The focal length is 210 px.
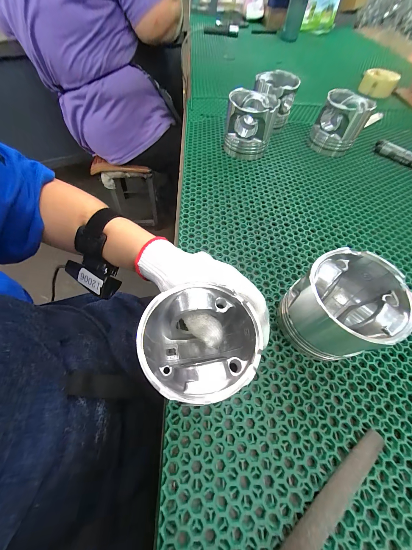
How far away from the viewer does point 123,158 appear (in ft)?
2.722

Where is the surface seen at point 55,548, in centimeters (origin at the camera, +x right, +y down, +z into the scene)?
(-17.6, 31.8, 24.2)

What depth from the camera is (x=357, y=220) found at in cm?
35.7

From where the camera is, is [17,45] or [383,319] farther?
[17,45]

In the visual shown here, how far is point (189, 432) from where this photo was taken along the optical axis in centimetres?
19.6

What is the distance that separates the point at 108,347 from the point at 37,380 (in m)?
0.167

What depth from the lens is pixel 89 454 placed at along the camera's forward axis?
0.259 metres

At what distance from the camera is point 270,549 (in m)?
0.161

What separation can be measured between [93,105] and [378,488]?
104.0 centimetres

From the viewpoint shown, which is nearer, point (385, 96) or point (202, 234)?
point (202, 234)

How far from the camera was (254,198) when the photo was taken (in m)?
0.372

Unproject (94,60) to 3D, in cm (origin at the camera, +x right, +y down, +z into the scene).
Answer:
(-32.8, -62.9, 61.0)

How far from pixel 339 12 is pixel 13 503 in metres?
1.906

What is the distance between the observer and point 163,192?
1165 mm

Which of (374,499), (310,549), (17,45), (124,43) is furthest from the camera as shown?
(17,45)

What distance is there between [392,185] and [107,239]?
21.25 inches

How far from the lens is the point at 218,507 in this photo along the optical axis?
0.174 m

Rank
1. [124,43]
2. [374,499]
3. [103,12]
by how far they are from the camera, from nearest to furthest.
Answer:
[374,499] < [103,12] < [124,43]

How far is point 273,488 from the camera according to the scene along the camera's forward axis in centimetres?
18.0

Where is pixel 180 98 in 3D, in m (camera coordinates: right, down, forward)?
(-0.116, -0.797, 0.935)

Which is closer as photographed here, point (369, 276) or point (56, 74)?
point (369, 276)

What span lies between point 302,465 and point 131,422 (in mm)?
307

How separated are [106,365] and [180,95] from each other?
111.4 centimetres
